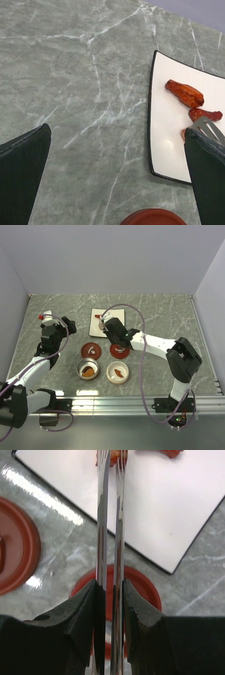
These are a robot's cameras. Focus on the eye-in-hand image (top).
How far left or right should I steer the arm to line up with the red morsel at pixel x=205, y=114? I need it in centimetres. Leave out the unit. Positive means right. 13.4
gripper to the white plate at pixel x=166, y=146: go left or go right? right
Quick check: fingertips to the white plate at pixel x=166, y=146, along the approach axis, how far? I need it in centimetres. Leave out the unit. 9.2
